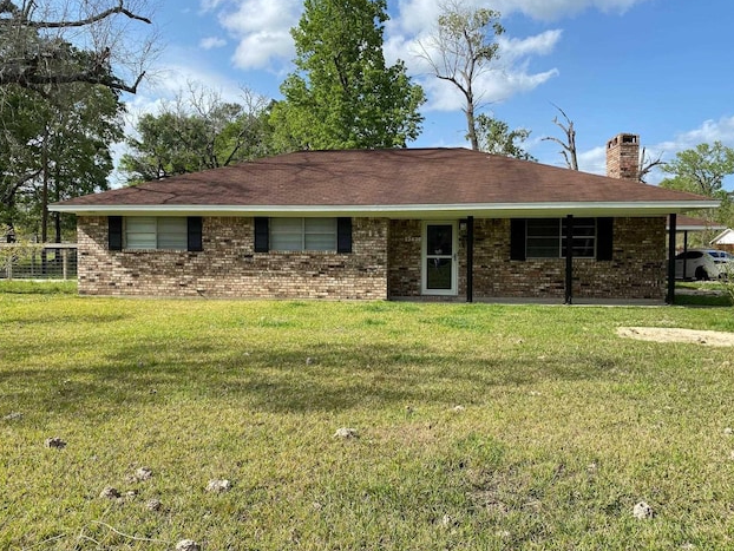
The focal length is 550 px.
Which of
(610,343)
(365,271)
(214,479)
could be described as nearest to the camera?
(214,479)

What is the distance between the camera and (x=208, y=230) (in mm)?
13712

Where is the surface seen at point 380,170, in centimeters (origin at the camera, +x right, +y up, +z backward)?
(38, 292, -1538)

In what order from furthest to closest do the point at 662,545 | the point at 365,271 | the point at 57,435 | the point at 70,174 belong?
1. the point at 70,174
2. the point at 365,271
3. the point at 57,435
4. the point at 662,545

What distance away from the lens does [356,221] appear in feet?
43.6

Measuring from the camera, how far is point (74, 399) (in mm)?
4593

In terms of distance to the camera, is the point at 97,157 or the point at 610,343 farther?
the point at 97,157

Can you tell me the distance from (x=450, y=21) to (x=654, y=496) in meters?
32.1

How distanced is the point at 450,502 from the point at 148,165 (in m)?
39.2

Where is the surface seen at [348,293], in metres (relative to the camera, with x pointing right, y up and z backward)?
(-0.44, -0.43, -13.35)

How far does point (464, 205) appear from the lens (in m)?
12.1

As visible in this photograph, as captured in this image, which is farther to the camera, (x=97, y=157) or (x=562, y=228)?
(x=97, y=157)

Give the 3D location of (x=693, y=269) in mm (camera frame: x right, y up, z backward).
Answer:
(13618, 247, -23182)

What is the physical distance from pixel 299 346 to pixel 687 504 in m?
4.95

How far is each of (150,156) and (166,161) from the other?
1437mm

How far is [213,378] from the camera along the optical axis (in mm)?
5379

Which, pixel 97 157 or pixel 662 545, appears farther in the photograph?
pixel 97 157

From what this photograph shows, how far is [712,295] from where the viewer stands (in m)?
15.2

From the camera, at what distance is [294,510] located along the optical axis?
8.97 feet

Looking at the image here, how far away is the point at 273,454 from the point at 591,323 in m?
7.33

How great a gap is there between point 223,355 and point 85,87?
36.5ft

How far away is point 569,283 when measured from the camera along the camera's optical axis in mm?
12712

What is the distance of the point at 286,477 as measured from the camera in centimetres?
310
